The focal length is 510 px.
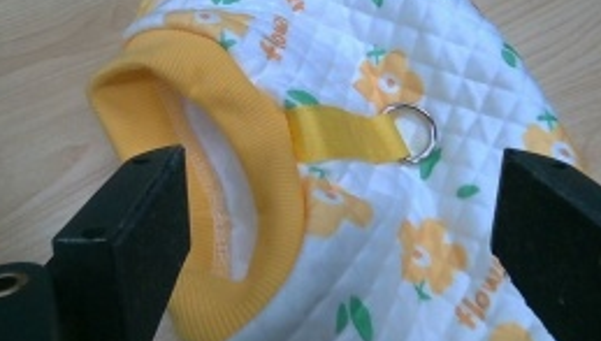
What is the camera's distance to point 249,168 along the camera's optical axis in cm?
16.3

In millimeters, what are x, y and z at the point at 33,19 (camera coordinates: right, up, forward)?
(-124, 70, 230)

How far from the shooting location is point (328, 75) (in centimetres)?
18.7

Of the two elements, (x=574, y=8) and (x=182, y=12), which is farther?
(x=574, y=8)

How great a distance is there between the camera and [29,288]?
0.205 ft

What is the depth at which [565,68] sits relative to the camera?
0.744ft

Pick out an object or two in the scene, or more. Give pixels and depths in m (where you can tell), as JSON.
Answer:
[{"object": "vest", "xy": [360, 177], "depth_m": 0.165}, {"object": "metal ring", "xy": [414, 131]}]

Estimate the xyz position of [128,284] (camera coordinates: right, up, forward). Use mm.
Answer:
(-24, -16, 69)

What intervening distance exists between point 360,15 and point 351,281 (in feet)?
0.372

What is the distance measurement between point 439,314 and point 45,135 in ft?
0.545

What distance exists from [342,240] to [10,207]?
0.430ft

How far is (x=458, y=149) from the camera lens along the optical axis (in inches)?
7.24

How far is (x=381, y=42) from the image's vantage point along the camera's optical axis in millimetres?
202

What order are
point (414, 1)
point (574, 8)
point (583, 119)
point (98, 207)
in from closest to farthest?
1. point (98, 207)
2. point (414, 1)
3. point (583, 119)
4. point (574, 8)

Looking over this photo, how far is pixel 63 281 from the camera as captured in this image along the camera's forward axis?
0.066 metres

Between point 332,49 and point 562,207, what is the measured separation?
13.7 cm

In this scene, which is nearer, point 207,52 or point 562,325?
point 562,325

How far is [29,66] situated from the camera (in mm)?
218
